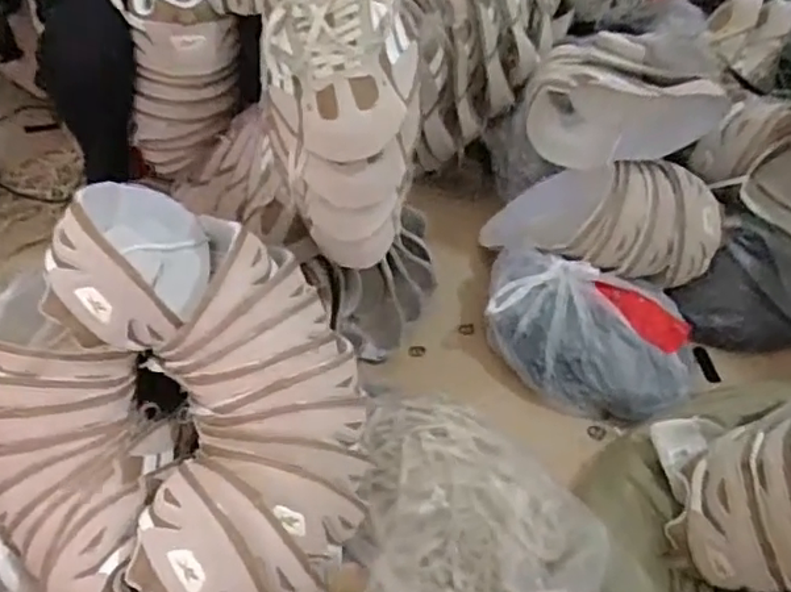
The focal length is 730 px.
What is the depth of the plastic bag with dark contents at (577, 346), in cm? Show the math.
Edges: (486, 301), (695, 383)
Actual size ≈ 28.9 cm
Apparent size = √((695 - 486)² + (383 - 301)²) = 225 px
Distance = focal length · actual size / apparent size = 730 · 28.9 / 225 = 93.8 cm
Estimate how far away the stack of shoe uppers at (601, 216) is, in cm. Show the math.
Edges: (497, 211), (712, 259)
Actual size ≈ 30.7 cm
Apparent size = √((712 - 497)² + (259 - 211)²) = 220 px
Distance = focal length · actual size / apparent size = 730 · 30.7 / 220 = 101.9 cm
